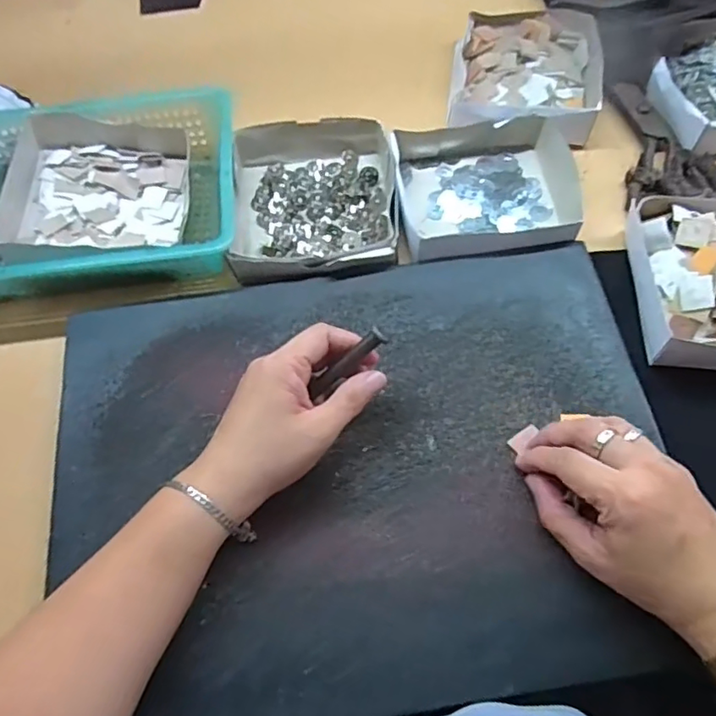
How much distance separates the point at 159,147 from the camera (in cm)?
50.4

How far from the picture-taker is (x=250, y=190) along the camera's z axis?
1.661ft

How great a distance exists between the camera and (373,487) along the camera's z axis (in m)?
0.374

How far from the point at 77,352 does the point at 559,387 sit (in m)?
0.352

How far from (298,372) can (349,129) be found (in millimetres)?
267

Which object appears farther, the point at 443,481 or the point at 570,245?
the point at 570,245

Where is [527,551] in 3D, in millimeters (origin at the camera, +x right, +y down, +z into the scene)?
(105, 119, 351)

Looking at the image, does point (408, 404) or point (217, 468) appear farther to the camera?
point (408, 404)

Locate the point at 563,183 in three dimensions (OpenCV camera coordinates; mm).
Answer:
(173, -147, 479)

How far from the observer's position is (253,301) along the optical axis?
442mm

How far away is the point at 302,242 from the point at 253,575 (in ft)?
0.867

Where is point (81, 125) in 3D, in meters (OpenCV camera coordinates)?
(-0.235, -0.197, 0.483)

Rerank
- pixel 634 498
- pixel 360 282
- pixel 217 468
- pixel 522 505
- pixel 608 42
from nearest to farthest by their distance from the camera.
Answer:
1. pixel 634 498
2. pixel 217 468
3. pixel 522 505
4. pixel 360 282
5. pixel 608 42

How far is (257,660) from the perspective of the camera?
332 mm

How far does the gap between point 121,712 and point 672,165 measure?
560mm

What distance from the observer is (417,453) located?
0.382 meters

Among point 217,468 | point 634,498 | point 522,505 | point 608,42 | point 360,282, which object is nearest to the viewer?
point 634,498

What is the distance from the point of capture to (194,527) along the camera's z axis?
315mm

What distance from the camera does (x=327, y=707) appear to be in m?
0.324

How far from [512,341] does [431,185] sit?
0.173m

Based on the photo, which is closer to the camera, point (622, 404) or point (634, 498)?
point (634, 498)

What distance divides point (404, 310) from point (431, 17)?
404 mm

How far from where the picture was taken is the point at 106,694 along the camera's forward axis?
294 millimetres
